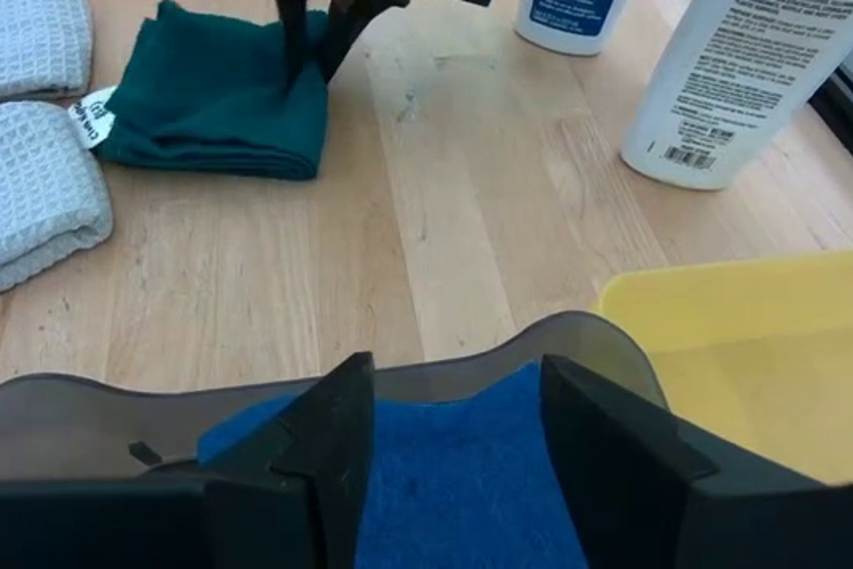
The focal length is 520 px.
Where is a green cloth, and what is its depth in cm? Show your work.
Pixel: (211, 113)
Edge pixels: (123, 76), (325, 120)
Span in the image = √((325 − 123)² + (120 − 76)²) = 207 px
Real span ≈ 11.5 cm
Distance = focal length × real span / span in the image = 520 × 11.5 / 207 = 28.9 cm
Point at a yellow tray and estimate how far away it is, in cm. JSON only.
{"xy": [775, 338], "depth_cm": 25.6}
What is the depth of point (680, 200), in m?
0.302
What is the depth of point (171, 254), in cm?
25.9
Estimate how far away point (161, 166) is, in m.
0.282
